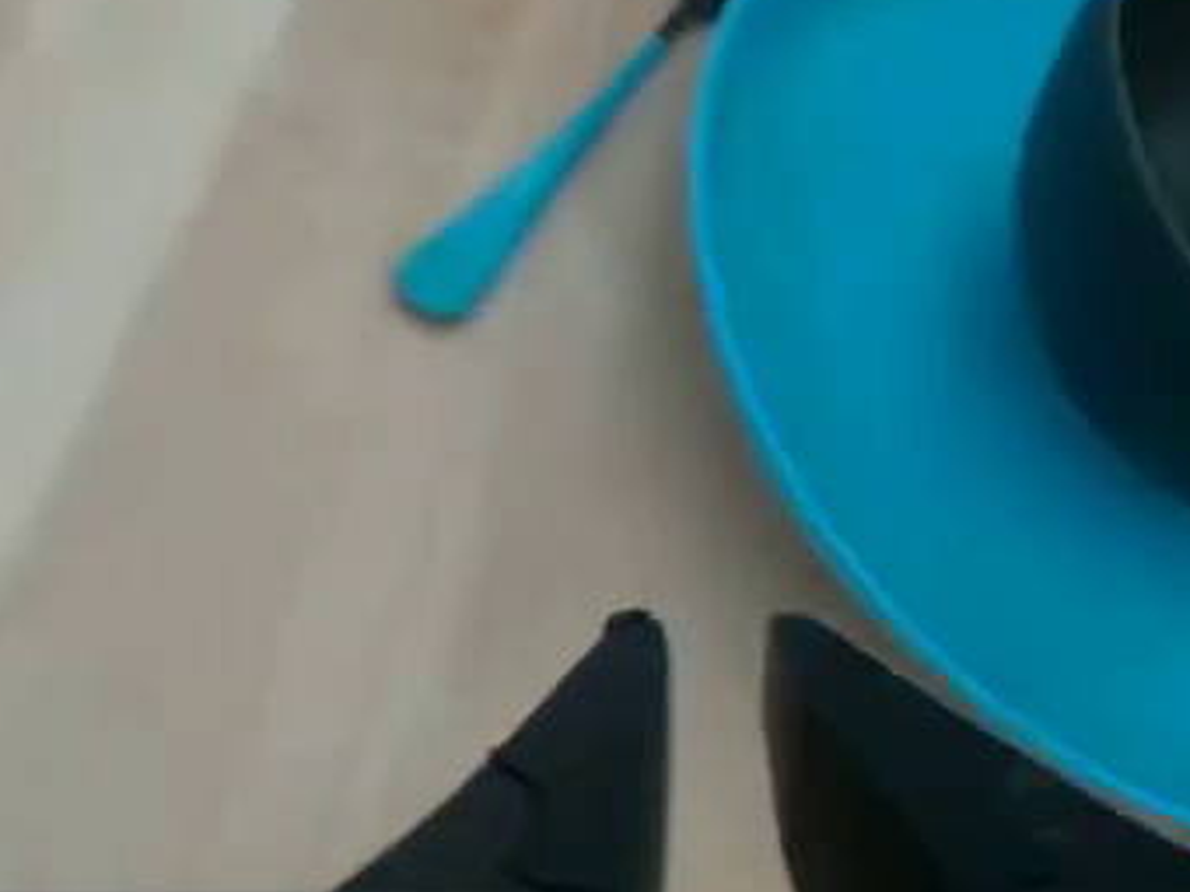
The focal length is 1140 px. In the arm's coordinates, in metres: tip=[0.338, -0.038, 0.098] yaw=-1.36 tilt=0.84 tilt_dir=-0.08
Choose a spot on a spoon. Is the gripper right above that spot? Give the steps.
Spoon: at (460, 285)
Going straight down, the gripper lands at: (507, 826)
Gap right in the picture: about -0.015 m
Gap up in the picture: about 0.107 m
Picture right, in the arm's axes = (cos(yaw), sin(yaw)) = (cos(-1.36), sin(-1.36)) = (0.209, -0.978)
Picture up, in the arm's axes = (-sin(yaw), cos(yaw)) = (0.978, 0.209)
Move = gap right * picture right + gap up * picture up = -0.015 * (0.209, -0.978) + 0.107 * (0.978, 0.209) = (0.102, 0.037) m
Goal = tip + move = (0.338, -0.038) + (0.102, 0.037) = (0.440, -0.001) m
Length of the move = sqrt(0.102^2 + 0.037^2) = 0.109 m
Lined up (within 0.02 m)? 0.109 >= 0.02, so no
